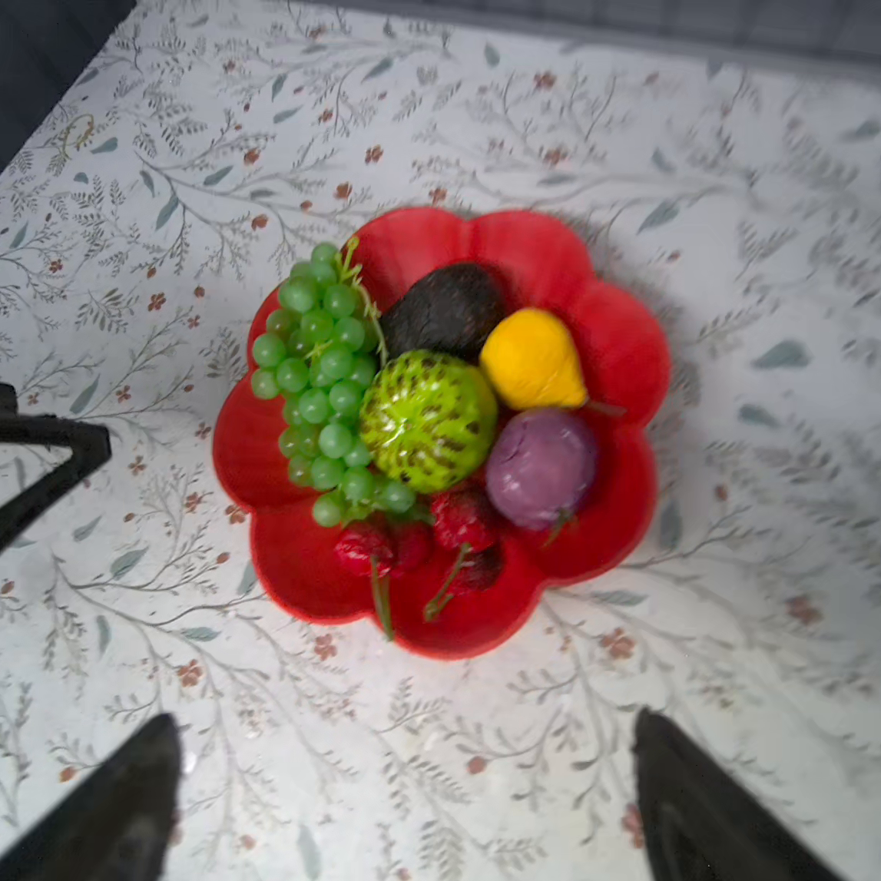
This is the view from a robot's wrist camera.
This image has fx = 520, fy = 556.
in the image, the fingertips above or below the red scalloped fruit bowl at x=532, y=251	Below.
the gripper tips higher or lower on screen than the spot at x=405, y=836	Higher.
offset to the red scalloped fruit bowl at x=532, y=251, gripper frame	Right 7.6 cm; up 4.7 cm; forward 26.8 cm.
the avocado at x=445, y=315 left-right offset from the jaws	Right 2.2 cm.
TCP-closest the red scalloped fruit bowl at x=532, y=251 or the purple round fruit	The purple round fruit.
